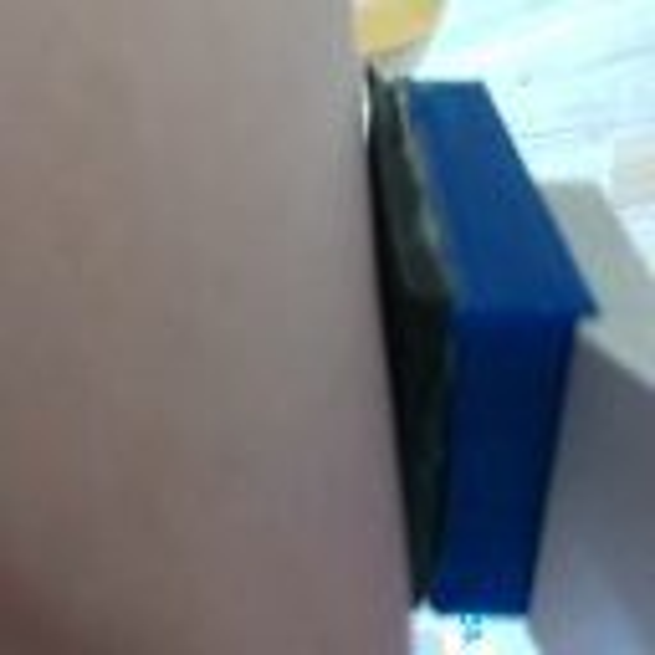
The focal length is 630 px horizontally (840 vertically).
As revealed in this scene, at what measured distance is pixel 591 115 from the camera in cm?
37.3

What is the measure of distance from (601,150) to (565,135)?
0.078 feet

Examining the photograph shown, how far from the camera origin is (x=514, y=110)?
0.372 m

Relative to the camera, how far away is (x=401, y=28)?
0.305m

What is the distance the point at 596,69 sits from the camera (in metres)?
0.362

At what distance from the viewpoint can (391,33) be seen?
0.306 metres

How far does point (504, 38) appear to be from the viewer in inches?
13.99

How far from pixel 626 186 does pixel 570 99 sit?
0.059m

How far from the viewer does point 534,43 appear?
357mm

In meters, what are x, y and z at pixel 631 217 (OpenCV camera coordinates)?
(0.190, -0.051, 0.400)

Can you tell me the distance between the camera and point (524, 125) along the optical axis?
1.232 feet

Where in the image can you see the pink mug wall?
(181, 335)

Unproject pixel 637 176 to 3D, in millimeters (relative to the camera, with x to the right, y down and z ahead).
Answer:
(188, -68, 389)
